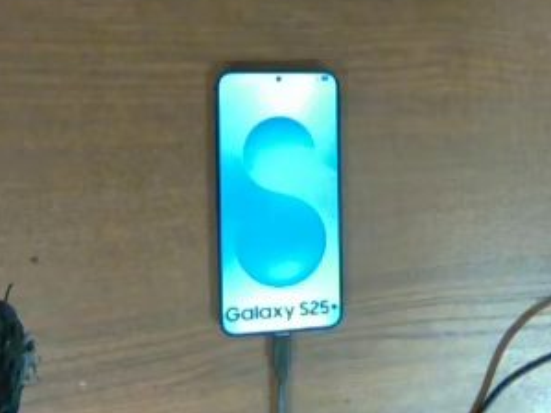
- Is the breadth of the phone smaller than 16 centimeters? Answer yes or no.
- yes
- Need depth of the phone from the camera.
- 36.2 centimeters
